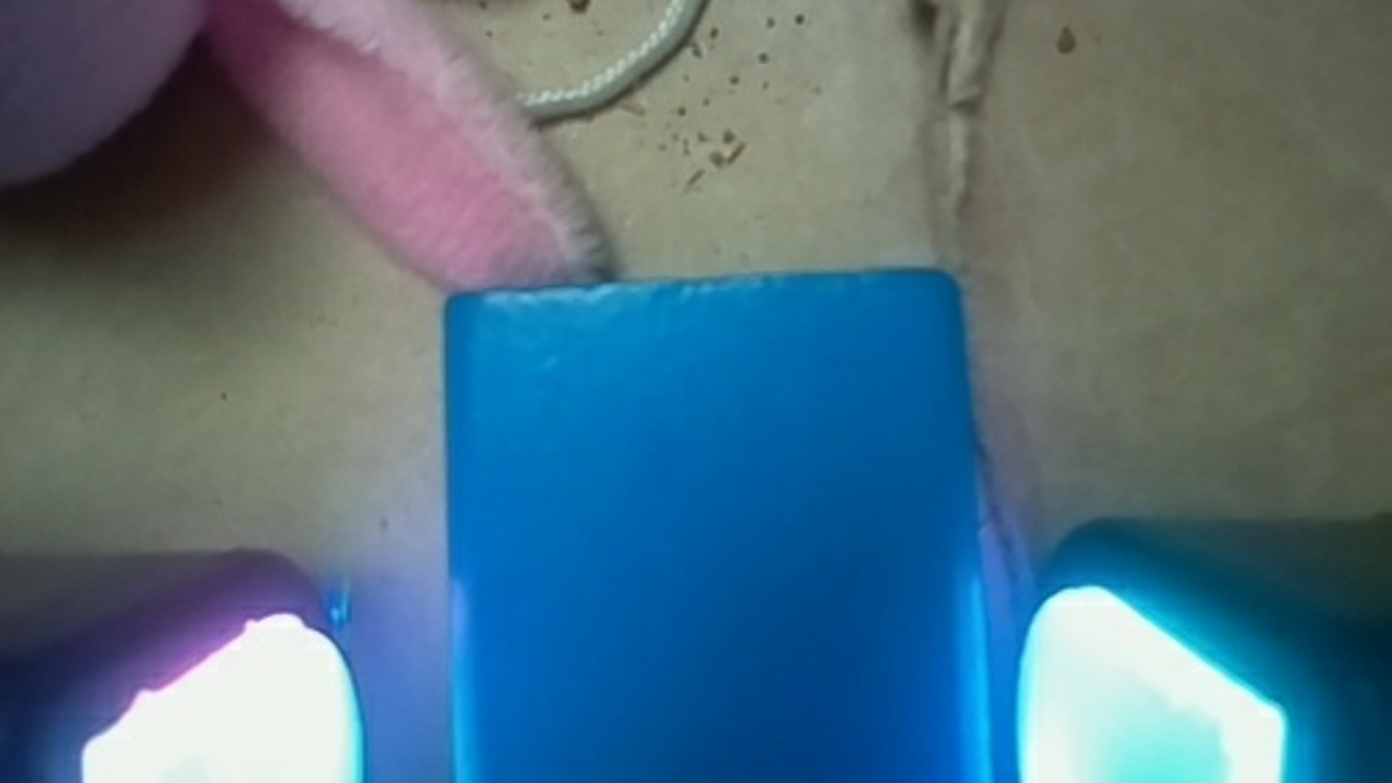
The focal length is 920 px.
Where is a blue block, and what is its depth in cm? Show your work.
Pixel: (718, 621)
Edges: (454, 622), (979, 602)
Size in pixels = √((979 - 454)² + (622 - 602)²) = 525 px
Real size ≈ 2.9 cm
Depth = focal length × real size / size in pixels = 920 × 2.9 / 525 = 5.1 cm
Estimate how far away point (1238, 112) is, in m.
0.062
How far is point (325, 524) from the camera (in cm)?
6.4
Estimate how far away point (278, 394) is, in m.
0.065
